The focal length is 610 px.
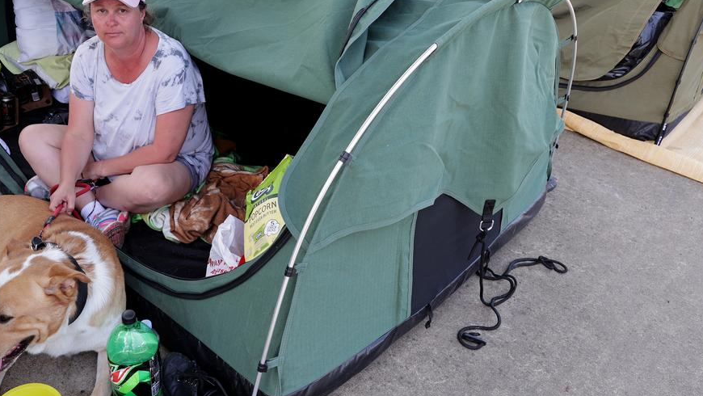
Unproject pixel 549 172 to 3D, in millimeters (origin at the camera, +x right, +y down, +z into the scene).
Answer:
(1028, -135, 3278)

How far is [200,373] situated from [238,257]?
428 millimetres

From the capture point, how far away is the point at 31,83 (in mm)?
3443

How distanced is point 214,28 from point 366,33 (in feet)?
2.38

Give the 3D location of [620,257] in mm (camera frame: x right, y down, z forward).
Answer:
(1340, 296, 3179)

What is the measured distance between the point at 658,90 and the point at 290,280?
3180mm

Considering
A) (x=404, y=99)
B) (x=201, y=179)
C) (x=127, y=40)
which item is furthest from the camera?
(x=201, y=179)

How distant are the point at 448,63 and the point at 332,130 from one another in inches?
18.0

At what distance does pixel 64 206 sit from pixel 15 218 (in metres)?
0.24

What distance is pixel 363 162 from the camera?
183 centimetres

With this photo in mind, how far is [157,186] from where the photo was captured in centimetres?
249

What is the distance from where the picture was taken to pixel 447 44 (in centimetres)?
195

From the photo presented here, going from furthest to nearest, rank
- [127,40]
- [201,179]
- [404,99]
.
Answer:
[201,179] → [127,40] → [404,99]

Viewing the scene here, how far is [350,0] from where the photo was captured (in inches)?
81.8

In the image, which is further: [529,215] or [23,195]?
[529,215]

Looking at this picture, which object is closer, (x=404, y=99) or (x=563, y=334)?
(x=404, y=99)

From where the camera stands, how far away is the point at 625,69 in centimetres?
413

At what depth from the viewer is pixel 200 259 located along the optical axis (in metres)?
2.49

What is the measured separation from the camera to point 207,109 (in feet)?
11.6

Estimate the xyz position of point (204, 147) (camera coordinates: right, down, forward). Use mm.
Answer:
(-698, -240, 2831)

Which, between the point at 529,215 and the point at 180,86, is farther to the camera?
the point at 529,215

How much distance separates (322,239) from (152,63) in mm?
1157

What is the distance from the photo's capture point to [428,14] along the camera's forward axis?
2079 millimetres
